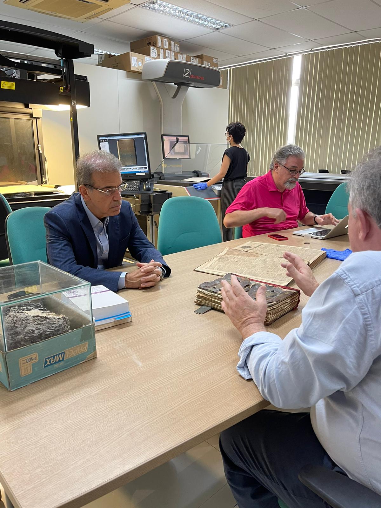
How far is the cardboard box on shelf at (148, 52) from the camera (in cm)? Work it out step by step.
Edge pixels: (135, 50), (162, 57)
Physical size parallel to the image plane: about 38.5 cm
Size in pixels = sqrt((162 - 135)^2 + (57 - 50)^2) = 28 px
Focal length: about 380 px
Distance = focal length * physical size / size in pixels = 380 * 38.5 / 28 = 522.5 cm
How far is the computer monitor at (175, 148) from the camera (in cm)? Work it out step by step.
Edge pixels: (161, 146), (189, 146)
Physical size parallel to the image plane: about 32.3 cm
Size in pixels = 189 - 161 = 28 px
Distance = focal length * physical size / size in pixels = 380 * 32.3 / 28 = 438.4 cm
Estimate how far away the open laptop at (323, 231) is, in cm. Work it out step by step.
Edge pixels: (293, 234), (348, 217)
Physical size parallel to the image plane: about 35.5 cm
Size in pixels = sqrt((348 - 293)^2 + (234 - 217)^2) = 58 px
Distance = focal length * physical size / size in pixels = 380 * 35.5 / 58 = 232.6 cm
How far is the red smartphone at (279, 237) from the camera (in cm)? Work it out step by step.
Edge pixels: (268, 235), (288, 239)
Physical size parallel to the image plane: about 12.4 cm
Size in pixels = sqrt((288 - 268)^2 + (239 - 235)^2) = 20 px
Distance = focal length * physical size / size in pixels = 380 * 12.4 / 20 = 235.6 cm
